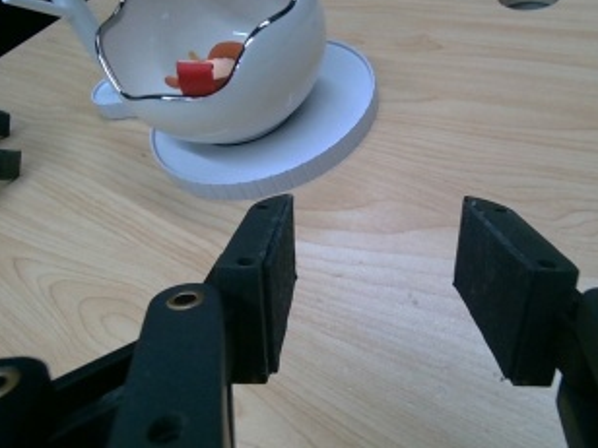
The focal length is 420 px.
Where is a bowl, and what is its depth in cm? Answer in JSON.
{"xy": [210, 45], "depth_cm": 31.4}
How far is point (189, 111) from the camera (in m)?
0.227
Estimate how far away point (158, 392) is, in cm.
5.1
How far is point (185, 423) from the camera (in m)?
0.047
